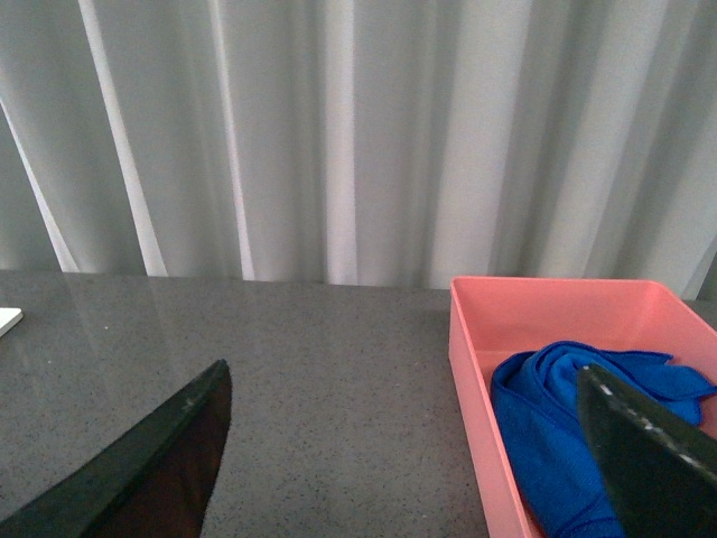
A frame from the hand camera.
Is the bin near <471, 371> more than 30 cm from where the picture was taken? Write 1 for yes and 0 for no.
1
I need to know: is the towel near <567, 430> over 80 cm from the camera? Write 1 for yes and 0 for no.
0
